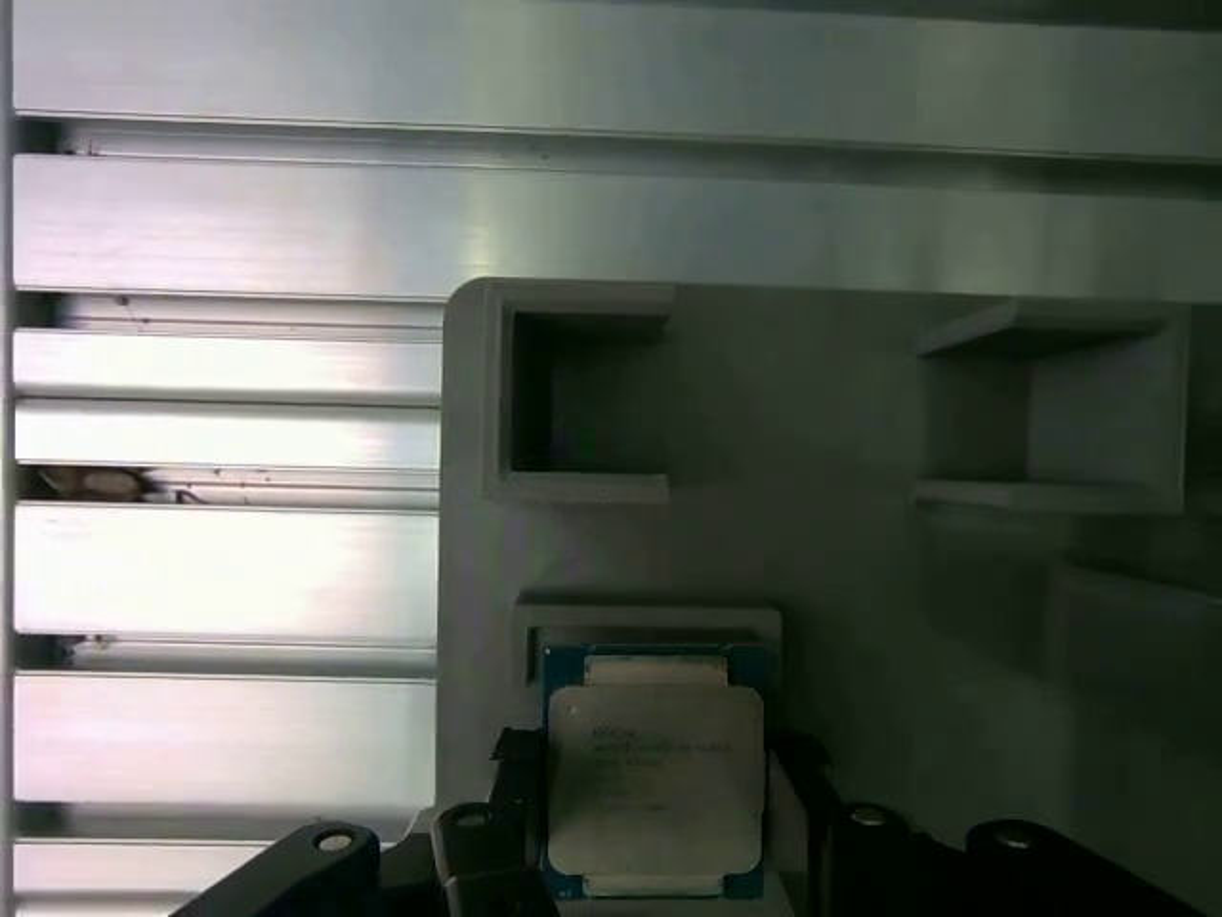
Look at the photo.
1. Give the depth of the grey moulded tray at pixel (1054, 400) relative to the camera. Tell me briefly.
Estimated at 0.162 metres.
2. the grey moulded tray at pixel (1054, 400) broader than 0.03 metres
yes
